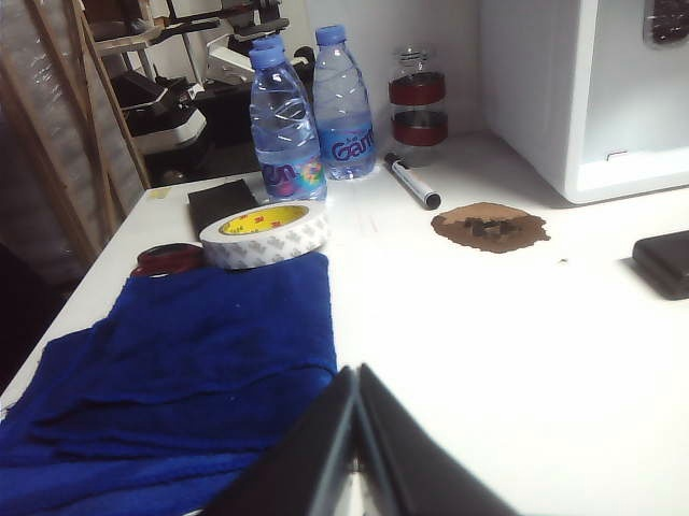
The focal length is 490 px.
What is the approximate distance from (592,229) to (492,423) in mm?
223

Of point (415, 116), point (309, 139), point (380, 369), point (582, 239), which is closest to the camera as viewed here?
point (380, 369)

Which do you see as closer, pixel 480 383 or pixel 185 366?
pixel 480 383

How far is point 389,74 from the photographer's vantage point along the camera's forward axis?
2.005 feet

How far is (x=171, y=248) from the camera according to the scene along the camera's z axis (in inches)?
19.69

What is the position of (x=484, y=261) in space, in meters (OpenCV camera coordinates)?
(0.109, 0.002, 0.405)

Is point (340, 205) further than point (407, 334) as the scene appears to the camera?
Yes

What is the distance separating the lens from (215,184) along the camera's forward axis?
657 mm

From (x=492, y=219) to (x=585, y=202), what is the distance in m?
0.083

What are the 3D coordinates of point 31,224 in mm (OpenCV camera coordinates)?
(-1115, -123, 1698)

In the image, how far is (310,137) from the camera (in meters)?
0.521

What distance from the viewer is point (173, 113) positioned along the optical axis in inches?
103.02

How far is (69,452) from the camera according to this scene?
0.289m

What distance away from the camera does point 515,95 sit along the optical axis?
53.2cm

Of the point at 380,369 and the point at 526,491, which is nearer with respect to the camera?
the point at 526,491

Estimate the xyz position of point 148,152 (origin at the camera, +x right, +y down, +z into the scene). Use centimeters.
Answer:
(-105.2, -55.0, 250.4)

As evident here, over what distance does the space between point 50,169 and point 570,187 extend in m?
1.690

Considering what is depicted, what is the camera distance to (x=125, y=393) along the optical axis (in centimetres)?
31.7

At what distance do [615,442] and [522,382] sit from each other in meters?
0.057

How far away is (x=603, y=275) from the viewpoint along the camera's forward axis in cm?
36.6

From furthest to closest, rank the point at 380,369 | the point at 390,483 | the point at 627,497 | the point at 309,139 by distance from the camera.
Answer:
the point at 309,139 → the point at 380,369 → the point at 627,497 → the point at 390,483

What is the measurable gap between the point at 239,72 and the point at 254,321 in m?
3.217

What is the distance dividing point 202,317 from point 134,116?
2440 mm
